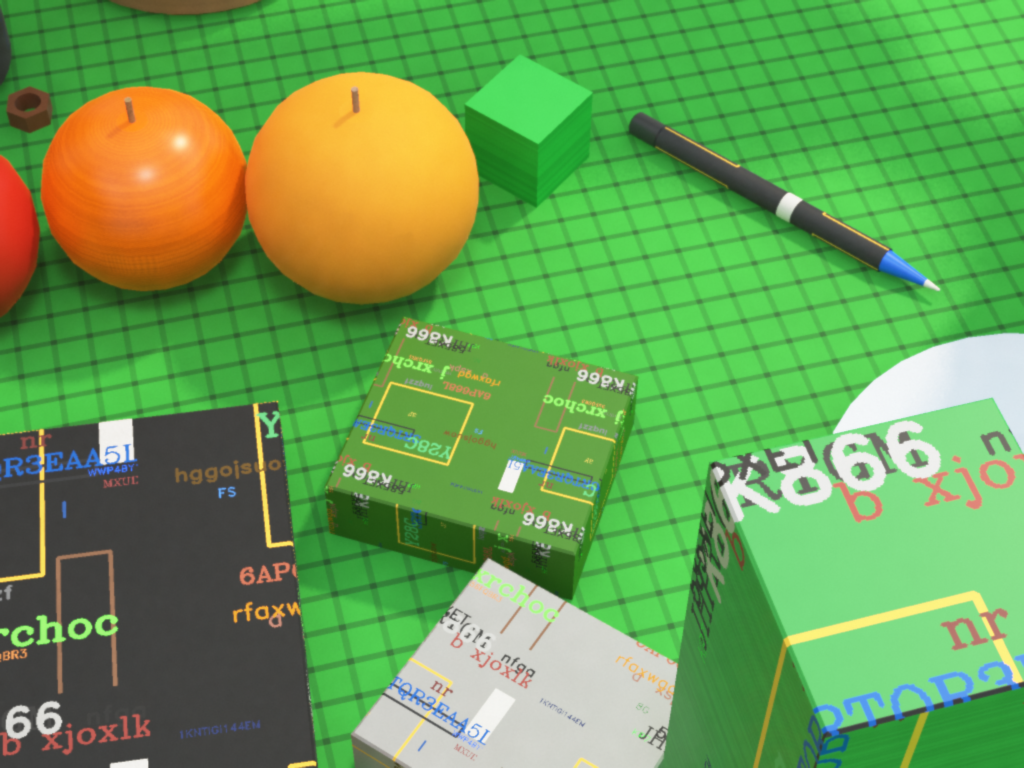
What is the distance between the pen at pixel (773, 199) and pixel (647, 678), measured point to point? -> 227 mm
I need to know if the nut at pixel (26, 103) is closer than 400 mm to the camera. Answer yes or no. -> no
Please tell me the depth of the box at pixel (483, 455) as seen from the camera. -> 630 mm
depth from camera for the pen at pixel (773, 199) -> 729 mm
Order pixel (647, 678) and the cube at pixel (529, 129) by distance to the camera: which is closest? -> pixel (647, 678)
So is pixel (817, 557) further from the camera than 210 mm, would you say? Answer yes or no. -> yes
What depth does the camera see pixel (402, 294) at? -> 685 mm
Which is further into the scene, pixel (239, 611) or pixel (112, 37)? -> pixel (112, 37)
